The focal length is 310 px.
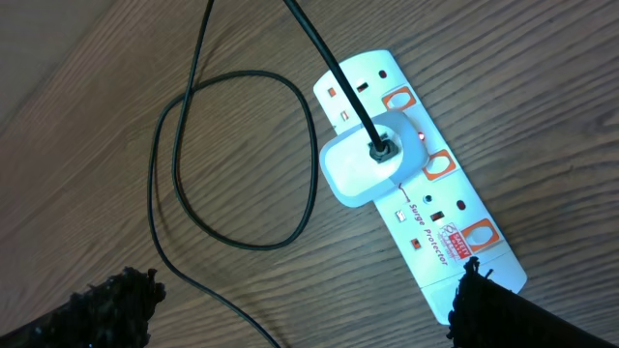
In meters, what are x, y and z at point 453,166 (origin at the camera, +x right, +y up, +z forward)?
(0.102, 0.004, 0.219)

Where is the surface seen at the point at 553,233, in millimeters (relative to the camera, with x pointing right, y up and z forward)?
(168, -42, 212)

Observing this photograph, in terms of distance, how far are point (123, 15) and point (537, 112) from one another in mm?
450

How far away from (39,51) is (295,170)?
402mm

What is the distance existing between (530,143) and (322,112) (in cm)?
15.9

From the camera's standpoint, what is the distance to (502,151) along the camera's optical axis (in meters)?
0.224

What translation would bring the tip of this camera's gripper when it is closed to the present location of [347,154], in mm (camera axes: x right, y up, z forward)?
(27, 47, 114)

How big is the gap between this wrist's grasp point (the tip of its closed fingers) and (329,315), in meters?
0.206

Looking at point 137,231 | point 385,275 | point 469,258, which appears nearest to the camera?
point 469,258

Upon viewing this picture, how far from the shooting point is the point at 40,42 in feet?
1.325

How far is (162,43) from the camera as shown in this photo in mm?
359

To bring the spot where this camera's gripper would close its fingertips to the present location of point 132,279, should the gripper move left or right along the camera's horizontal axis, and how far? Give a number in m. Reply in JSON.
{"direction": "left", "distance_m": 0.046}

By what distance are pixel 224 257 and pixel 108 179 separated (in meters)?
0.199

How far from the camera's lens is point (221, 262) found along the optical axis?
325mm

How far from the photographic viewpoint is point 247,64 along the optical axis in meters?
0.313

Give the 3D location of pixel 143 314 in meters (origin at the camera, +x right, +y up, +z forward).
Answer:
(-0.046, -0.040, 0.088)

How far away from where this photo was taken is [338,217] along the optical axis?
0.900 ft

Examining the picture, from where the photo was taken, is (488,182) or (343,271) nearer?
(488,182)

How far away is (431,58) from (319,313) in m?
0.235

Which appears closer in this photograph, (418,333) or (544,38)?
(544,38)

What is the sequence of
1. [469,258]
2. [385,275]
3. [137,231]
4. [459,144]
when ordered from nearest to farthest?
[469,258]
[459,144]
[385,275]
[137,231]

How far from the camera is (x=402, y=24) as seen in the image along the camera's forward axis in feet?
0.826

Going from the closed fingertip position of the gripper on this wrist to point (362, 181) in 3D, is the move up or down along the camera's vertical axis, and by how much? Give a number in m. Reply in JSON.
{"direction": "up", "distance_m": 0.029}

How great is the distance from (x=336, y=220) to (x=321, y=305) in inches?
3.09

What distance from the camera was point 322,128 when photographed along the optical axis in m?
0.280

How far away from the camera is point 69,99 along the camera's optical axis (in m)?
0.430

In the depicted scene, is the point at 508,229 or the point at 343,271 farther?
the point at 343,271
